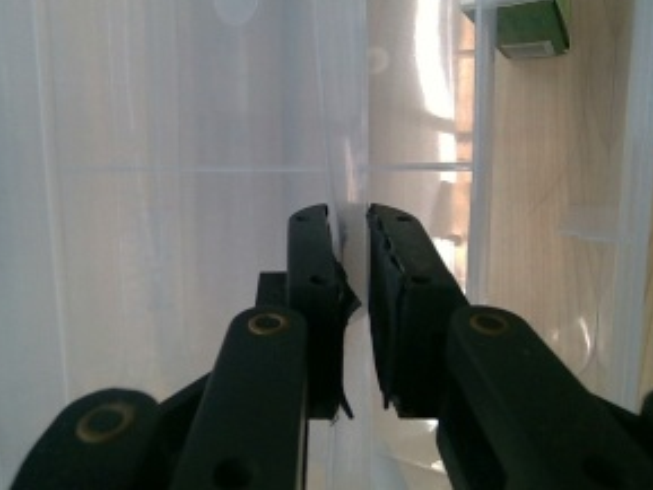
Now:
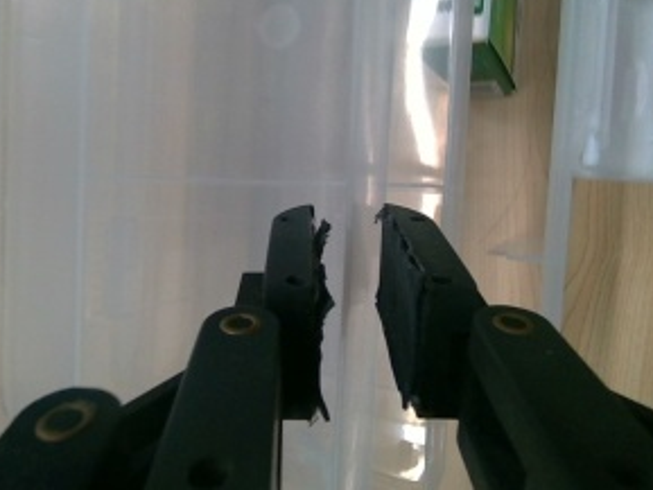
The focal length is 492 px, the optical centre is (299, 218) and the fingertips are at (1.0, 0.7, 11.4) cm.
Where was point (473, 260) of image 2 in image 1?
[524, 234]
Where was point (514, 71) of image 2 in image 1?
[570, 28]
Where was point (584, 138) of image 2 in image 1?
out of view
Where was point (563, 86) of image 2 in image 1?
[642, 47]
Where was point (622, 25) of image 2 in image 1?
out of view
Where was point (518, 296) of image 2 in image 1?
[574, 277]
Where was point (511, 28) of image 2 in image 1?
out of view
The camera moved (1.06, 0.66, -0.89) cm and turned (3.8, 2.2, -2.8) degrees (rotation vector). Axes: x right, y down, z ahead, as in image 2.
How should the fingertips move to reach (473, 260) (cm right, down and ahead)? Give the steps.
Match in image 1: (524, 234)
Lens distortion: small
With the camera's turn undone = (524, 234) rotated by (-3.8, -2.2, 2.8) degrees = (501, 277)
Parallax in x = 501 - 473 = 28 px
Pixels from centre = 501 - 299 = 202 px
Depth = (focal length * move right - pixels from centre * move ahead) / parallax = (492 * 1.06 - 202 * (-0.89)) / 28 = (521.52 - (-179.78)) / 28 = 701.3 / 28 = 25.0 cm
Right of the camera = (x - centre x) * depth / focal length = (473 - 299) * 25.0 / 492 = 8.8 cm
Down from the camera = (y - centre y) * depth / focal length = (260 - 218) * 25.0 / 492 = 2.1 cm
From the fingertips = (right, down, depth) - fingertips = (8.8, 2.1, 25.0) - (1.0, 0.7, 11.4) = (7.8, 1.4, 13.6) cm
Between the fingers? no
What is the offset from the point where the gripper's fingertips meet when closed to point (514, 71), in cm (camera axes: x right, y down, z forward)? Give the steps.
Match in image 1: (570, 28)
Lens distortion: small
With the camera's turn undone = (570, 28) rotated by (-3.8, -2.2, 2.8) degrees = (548, 80)
Parallax in x = 548 - 514 = 34 px
Pixels from centre = 548 - 299 = 249 px
Depth = (focal length * move right - pixels from centre * move ahead) / parallax = (492 * 1.06 - 249 * (-0.89)) / 34 = (521.52 - (-221.61)) / 34 = 743.13 / 34 = 21.9 cm
Right of the camera = (x - centre x) * depth / focal length = (514 - 299) * 21.9 / 492 = 9.6 cm
Down from the camera = (y - centre y) * depth / focal length = (71 - 218) * 21.9 / 492 = -6.5 cm
From the fingertips = (right, down, depth) - fingertips = (9.6, -6.5, 21.9) - (1.0, 0.7, 11.4) = (8.6, -7.2, 10.5) cm
Between the fingers? no
